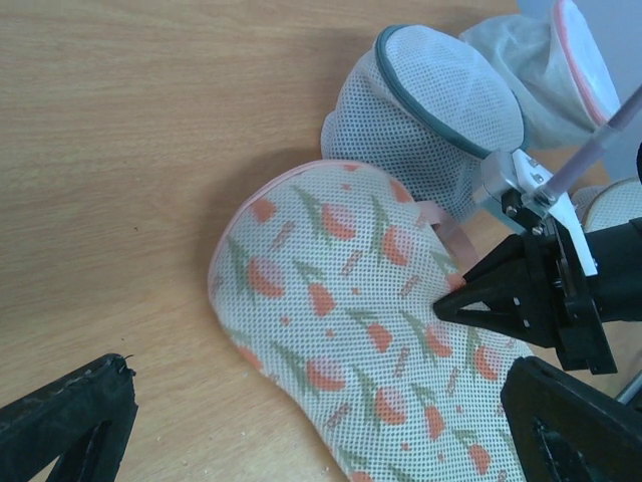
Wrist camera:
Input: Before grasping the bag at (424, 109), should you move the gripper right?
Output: yes
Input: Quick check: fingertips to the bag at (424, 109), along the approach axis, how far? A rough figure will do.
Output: about 242 mm
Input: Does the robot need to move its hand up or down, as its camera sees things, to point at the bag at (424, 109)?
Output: up
